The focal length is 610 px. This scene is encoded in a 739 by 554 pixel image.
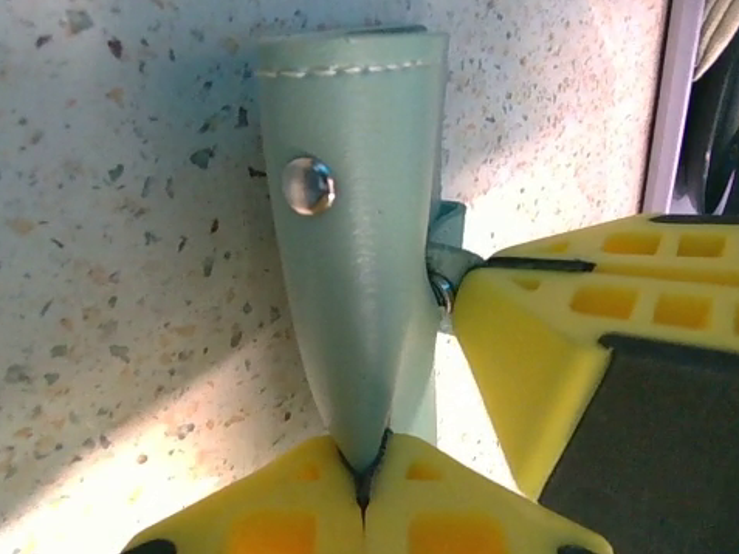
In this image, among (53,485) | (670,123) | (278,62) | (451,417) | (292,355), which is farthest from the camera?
(670,123)

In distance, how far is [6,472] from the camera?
0.270 ft

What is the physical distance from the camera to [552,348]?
0.095 m

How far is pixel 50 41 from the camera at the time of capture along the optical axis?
0.233 feet

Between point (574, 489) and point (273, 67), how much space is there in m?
0.081

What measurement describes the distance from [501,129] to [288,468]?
0.409ft

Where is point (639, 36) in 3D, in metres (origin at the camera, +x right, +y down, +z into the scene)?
(0.114, -0.102, 0.251)

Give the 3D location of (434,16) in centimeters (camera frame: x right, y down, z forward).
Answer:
(1.4, -5.8, 13.2)

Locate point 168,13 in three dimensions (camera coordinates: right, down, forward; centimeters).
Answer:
(-2.8, -3.7, 8.2)

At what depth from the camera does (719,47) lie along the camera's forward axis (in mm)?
265

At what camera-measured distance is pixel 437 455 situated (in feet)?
0.278

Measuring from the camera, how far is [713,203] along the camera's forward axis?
1.303 ft

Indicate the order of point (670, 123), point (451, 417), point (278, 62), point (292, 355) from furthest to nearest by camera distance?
point (670, 123), point (451, 417), point (292, 355), point (278, 62)

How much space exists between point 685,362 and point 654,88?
25.3cm

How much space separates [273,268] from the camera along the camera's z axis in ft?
0.372

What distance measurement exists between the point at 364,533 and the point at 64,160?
59 millimetres

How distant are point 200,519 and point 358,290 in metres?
0.032

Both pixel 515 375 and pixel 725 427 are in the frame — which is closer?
pixel 725 427

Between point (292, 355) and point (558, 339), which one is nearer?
point (558, 339)

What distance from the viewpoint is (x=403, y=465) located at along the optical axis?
82 millimetres

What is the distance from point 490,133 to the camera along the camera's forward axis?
0.168 m

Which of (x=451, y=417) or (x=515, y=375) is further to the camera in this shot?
(x=451, y=417)

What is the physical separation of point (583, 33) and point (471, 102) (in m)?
0.075
